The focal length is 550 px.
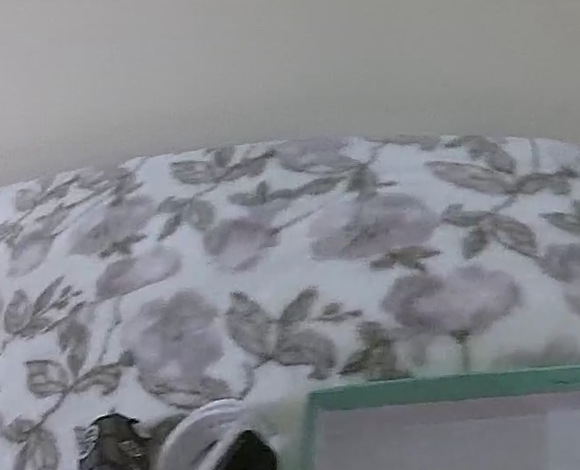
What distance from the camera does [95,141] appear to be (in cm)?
53.0

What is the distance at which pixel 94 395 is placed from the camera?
0.298m

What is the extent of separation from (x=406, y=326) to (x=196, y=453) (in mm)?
121

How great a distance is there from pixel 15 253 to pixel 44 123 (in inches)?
6.09

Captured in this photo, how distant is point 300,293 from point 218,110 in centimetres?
22.6

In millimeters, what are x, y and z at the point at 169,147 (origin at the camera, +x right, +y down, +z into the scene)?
(-113, -85, 506)

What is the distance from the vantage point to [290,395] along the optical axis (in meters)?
0.258

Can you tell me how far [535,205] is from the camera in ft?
1.030

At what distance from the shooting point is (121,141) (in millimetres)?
521

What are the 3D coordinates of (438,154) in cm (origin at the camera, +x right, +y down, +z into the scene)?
(10.0, -5.9, 37.4)

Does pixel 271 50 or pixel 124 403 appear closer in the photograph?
pixel 124 403

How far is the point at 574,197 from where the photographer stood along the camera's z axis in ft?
1.024

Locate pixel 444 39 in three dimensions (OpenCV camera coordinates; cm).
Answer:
(10.1, -14.6, 37.1)

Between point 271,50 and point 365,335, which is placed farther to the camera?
point 271,50

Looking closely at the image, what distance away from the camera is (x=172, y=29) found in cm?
43.3

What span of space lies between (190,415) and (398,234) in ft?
0.520

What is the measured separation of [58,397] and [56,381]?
0.014m

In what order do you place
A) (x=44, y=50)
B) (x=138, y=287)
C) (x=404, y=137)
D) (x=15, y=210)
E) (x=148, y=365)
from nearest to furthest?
(x=148, y=365)
(x=138, y=287)
(x=404, y=137)
(x=44, y=50)
(x=15, y=210)

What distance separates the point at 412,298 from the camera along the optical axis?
0.281 m

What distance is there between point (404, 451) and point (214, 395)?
0.104 meters

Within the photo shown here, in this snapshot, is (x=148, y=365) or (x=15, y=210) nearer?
(x=148, y=365)

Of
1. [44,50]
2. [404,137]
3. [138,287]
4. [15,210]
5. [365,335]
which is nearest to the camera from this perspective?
[365,335]

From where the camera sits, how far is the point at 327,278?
310 mm
